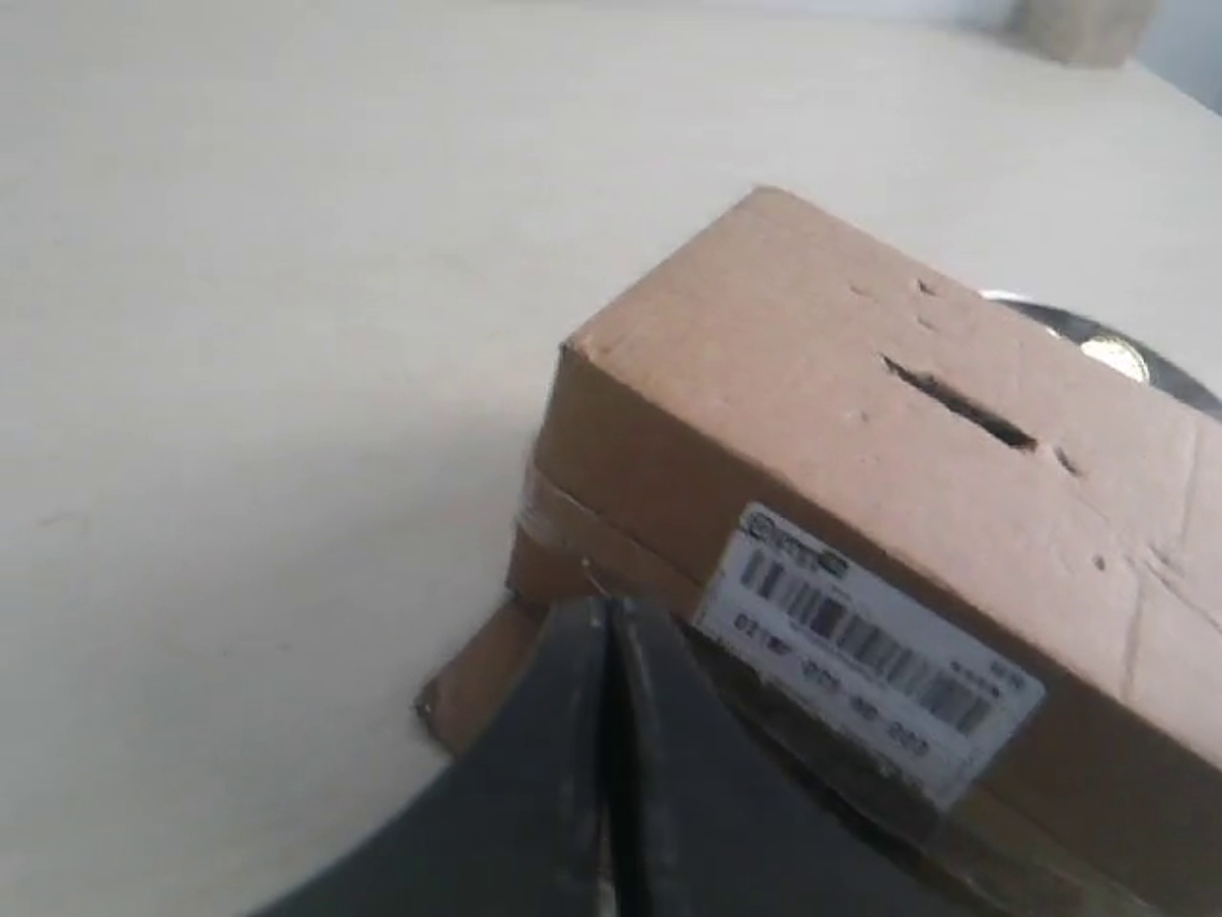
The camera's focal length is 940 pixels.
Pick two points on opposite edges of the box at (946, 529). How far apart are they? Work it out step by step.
Real size: about 15.5 cm
Opposite edges: (812, 775), (1052, 337)
Apparent size = sqrt((1052 - 812)^2 + (775 - 337)^2) = 499 px
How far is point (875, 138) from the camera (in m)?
0.648
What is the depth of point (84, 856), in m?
0.227
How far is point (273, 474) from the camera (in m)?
0.321
